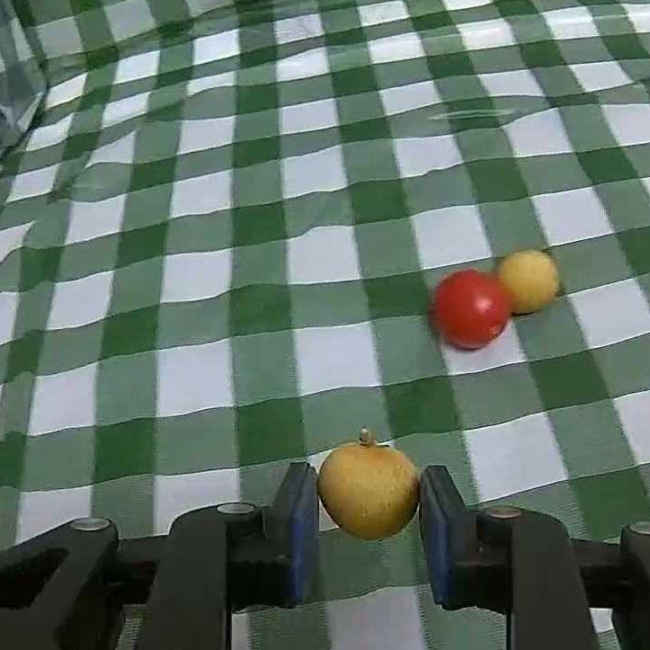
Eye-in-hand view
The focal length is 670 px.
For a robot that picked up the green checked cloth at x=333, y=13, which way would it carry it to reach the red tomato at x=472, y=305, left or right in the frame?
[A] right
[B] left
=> A
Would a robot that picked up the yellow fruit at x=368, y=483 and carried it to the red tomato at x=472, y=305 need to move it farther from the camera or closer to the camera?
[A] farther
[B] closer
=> A
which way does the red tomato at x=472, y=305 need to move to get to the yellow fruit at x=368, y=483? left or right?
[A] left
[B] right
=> A
